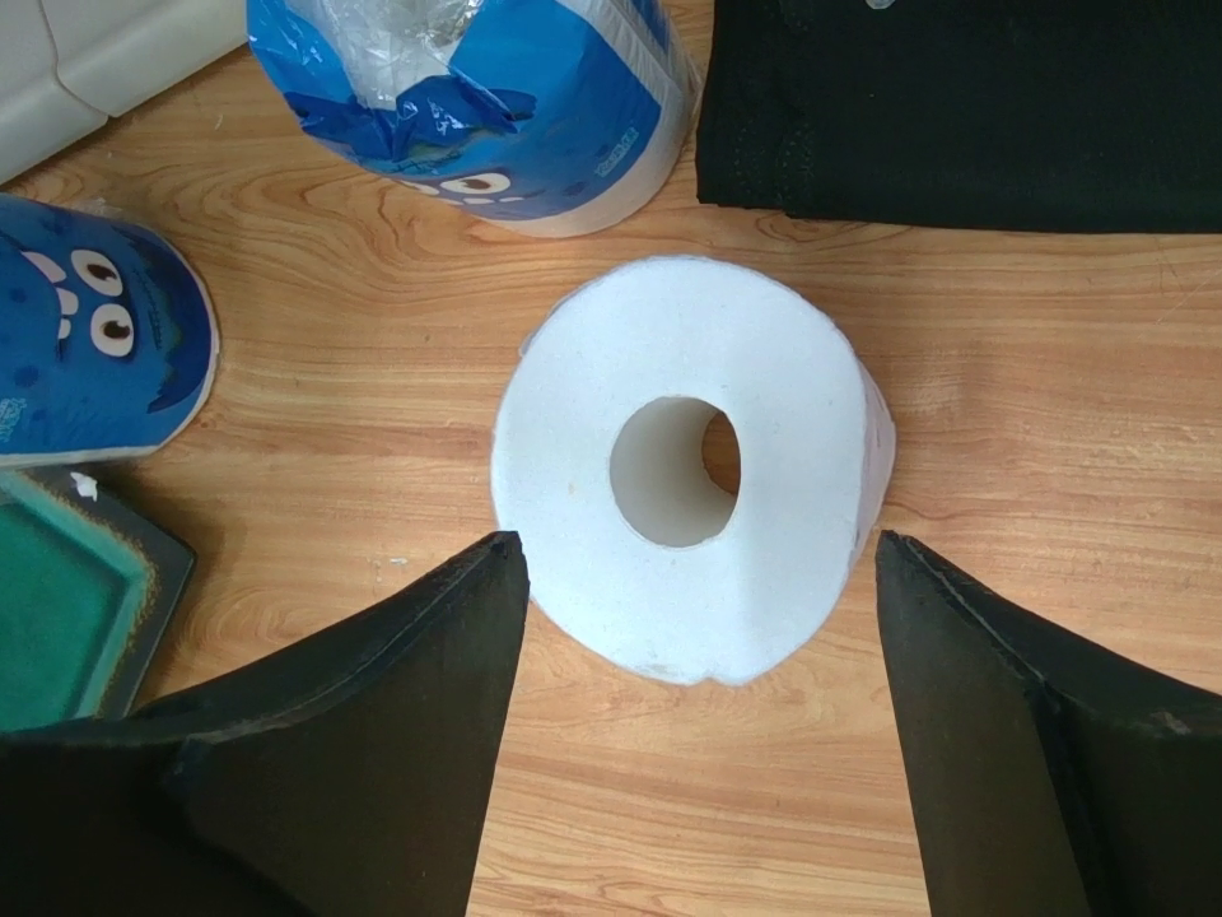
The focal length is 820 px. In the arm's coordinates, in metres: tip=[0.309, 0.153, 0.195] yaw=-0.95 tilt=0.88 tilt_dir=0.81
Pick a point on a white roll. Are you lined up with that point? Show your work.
White roll: at (690, 575)
Where the gripper would land if it went straight down: (756, 515)
Error right in the picture ~ -0.017 m
Error up in the picture ~ -0.016 m
Picture right, in the arm's axes = (cos(yaw), sin(yaw)) = (cos(-0.95), sin(-0.95)) = (0.582, -0.813)
Picture up, in the arm's axes = (-sin(yaw), cos(yaw)) = (0.813, 0.582)
Move = error right * picture right + error up * picture up = -0.017 * (0.582, -0.813) + (-0.016) * (0.813, 0.582) = (-0.023, 0.005) m
New position = tip + move = (0.309, 0.153) + (-0.023, 0.005) = (0.286, 0.158) m
Distance to move = sqrt((-0.023)**2 + 0.005**2) = 0.024 m
Lined up (within 0.02 m)? 0.024 >= 0.02, so no
